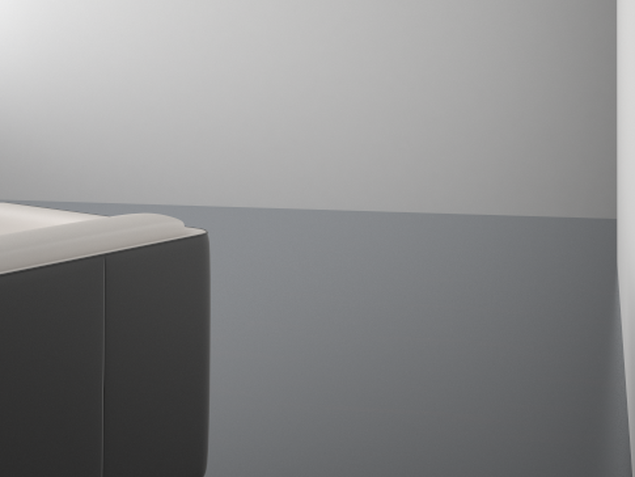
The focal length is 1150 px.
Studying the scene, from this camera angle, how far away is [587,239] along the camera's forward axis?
6.61 meters

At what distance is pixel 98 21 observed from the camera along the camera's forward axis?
26.0 feet

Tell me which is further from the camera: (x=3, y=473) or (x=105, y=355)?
(x=105, y=355)

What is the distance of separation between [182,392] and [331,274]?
279cm

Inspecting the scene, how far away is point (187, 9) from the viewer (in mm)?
7754

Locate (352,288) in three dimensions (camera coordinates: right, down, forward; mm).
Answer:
(164, 223, 5415)

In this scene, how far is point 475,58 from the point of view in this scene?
7346 mm

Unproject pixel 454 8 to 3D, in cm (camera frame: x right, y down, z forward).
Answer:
(88, -146, 732)

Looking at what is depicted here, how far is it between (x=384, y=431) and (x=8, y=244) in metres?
1.39

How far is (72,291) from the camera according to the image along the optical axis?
8.73 feet

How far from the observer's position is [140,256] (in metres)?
2.81

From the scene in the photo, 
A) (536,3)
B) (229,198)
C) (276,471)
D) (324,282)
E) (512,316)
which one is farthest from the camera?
(229,198)

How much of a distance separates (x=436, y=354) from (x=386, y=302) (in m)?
0.84

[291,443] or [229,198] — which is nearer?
[291,443]

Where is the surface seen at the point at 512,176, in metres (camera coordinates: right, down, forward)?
(1.25, -0.39, 7.42)

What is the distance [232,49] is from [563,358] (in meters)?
4.12

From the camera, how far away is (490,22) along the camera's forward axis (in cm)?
728

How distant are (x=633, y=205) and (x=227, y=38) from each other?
512 cm

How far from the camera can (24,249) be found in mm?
2615

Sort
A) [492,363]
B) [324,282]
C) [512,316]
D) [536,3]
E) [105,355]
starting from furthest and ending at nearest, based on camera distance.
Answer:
[536,3] → [324,282] → [512,316] → [492,363] → [105,355]

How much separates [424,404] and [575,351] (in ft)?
2.72

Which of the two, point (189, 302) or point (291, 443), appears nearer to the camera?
point (189, 302)

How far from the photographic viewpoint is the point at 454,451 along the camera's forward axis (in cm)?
338
